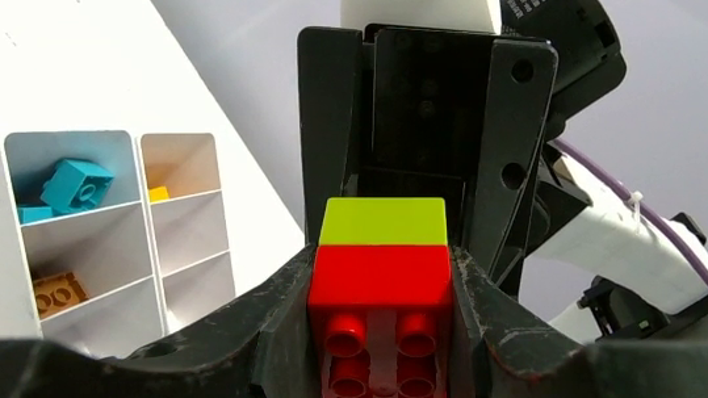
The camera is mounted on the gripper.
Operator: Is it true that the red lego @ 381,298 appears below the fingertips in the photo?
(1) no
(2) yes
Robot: 2
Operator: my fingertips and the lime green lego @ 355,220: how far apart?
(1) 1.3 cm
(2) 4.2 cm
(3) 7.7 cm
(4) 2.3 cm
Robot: 4
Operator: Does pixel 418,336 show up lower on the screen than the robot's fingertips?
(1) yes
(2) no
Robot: 1
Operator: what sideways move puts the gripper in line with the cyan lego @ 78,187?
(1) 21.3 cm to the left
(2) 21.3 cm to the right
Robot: 1
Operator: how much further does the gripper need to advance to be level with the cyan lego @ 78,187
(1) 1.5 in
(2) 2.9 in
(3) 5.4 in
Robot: 3
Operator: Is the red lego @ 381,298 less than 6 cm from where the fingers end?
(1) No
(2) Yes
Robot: 2
